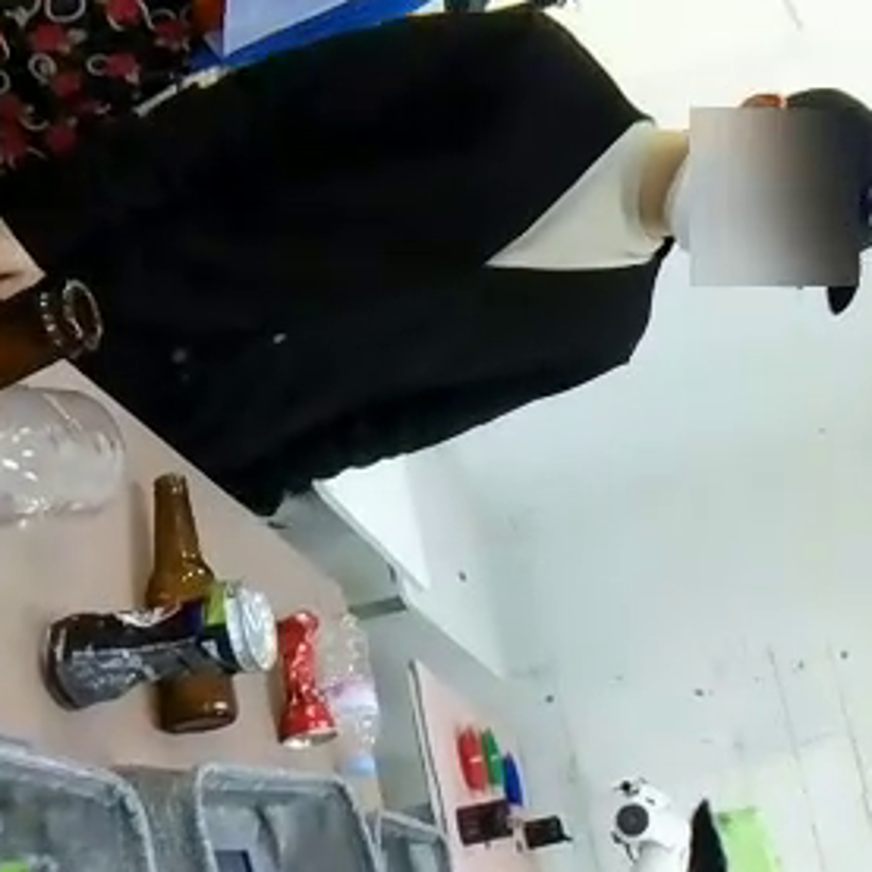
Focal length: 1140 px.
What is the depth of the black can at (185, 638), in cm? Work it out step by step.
True size ≈ 13.9 cm
Opposite edges: (44, 668), (275, 620)
Size in pixels = √((275 - 44)² + (668 - 620)²) = 236 px
Distance = focal length · true size / size in pixels = 1140 · 13.9 / 236 = 67.1 cm
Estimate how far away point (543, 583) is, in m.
3.702
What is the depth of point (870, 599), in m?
3.285
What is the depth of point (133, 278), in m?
1.035
